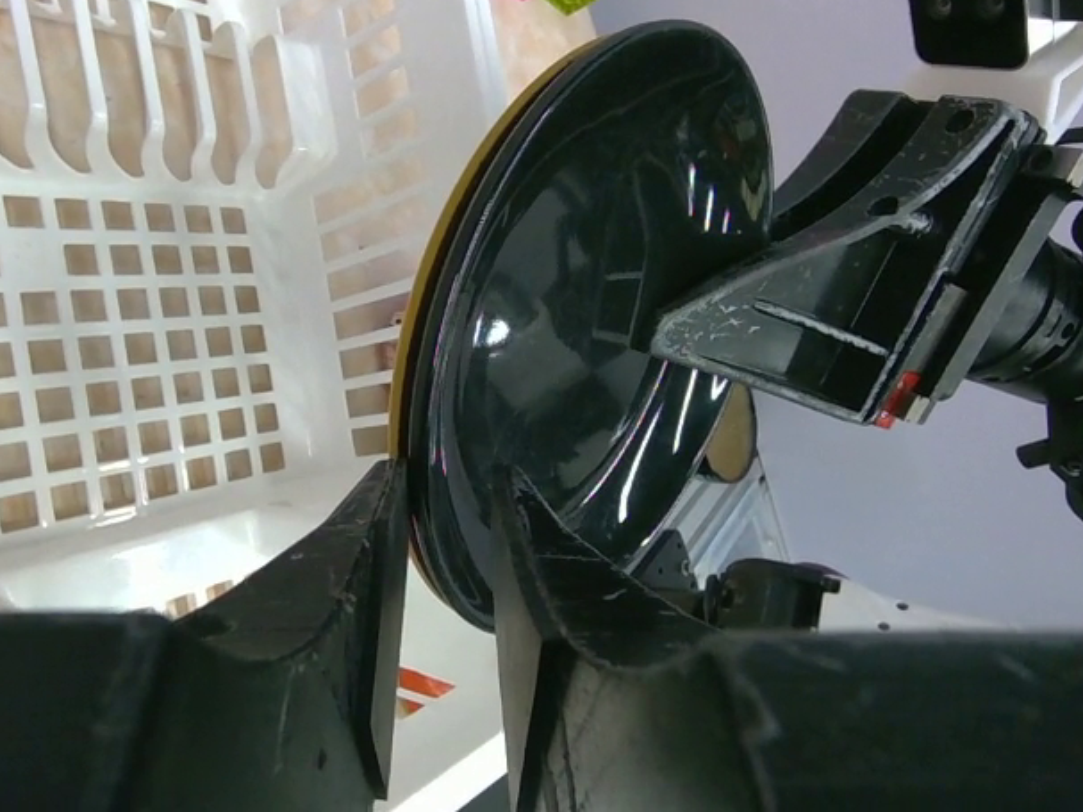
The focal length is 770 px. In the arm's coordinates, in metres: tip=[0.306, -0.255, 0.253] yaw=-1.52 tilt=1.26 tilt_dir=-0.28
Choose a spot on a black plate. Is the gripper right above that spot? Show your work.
Black plate: at (618, 195)
Going straight down, the gripper lands at: (440, 484)
Offset right in the picture ~ 0.048 m
Offset up in the picture ~ 0.075 m
Picture right, in the arm's axes = (cos(yaw), sin(yaw)) = (cos(-1.52), sin(-1.52)) = (0.051, -0.999)
Picture up, in the arm's axes = (-sin(yaw), cos(yaw)) = (0.999, 0.051)
Move = offset right * picture right + offset up * picture up = 0.048 * (0.051, -0.999) + 0.075 * (0.999, 0.051) = (0.077, -0.044) m
New position = tip + move = (0.306, -0.255) + (0.077, -0.044) = (0.383, -0.299) m
Length of the move = sqrt(0.077**2 + (-0.044)**2) = 0.089 m
Lined up (within 0.02 m)? 0.089 >= 0.02, so no
